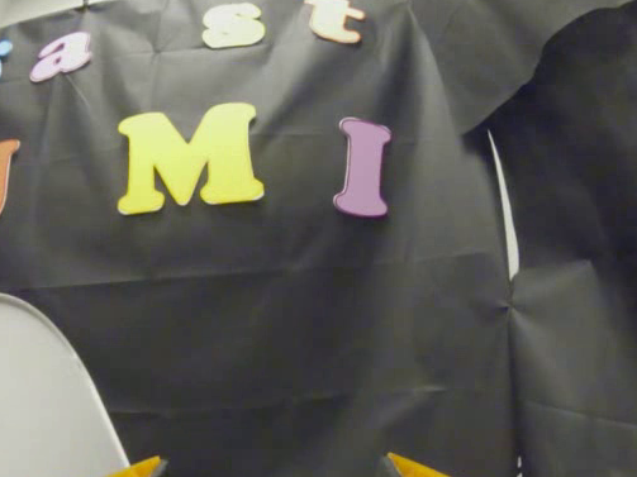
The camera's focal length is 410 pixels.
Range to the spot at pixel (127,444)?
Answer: around 92 cm
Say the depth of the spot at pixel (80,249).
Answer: around 97 cm
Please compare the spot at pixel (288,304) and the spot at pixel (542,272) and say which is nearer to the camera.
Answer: the spot at pixel (542,272)
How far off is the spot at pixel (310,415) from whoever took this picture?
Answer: around 101 cm
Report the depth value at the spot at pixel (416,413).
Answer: around 102 cm
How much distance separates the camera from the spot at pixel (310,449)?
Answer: around 101 cm
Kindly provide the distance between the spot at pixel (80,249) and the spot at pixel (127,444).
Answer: around 65 cm
